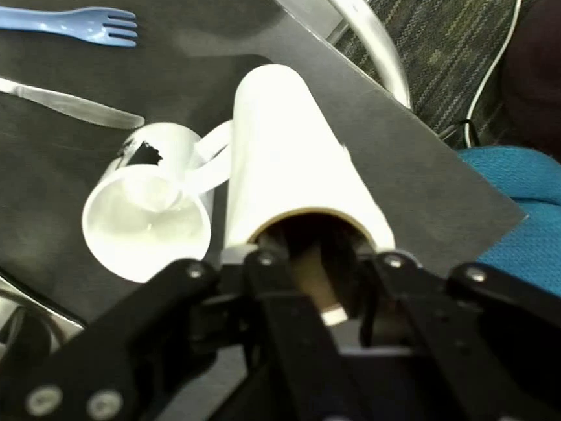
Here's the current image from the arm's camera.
the mug @ (148,209) grasp width = 7.8 centimeters
range to the blue fork @ (102,26) = 36.0 centimeters
camera range to the mug @ (148,209) = 38.9 centimeters
